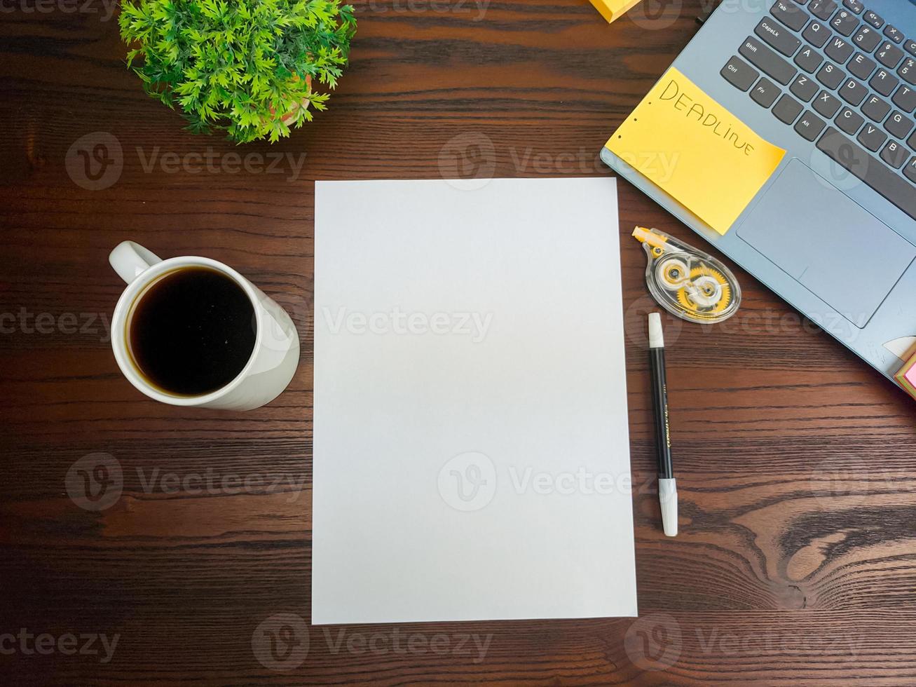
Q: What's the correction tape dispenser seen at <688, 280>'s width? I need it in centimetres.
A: 4.7 centimeters
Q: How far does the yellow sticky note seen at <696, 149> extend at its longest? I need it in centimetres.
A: 9.8 centimeters
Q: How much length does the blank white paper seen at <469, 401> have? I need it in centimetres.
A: 29.1 centimeters
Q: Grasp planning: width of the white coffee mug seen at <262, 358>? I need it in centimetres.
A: 8.4 centimeters
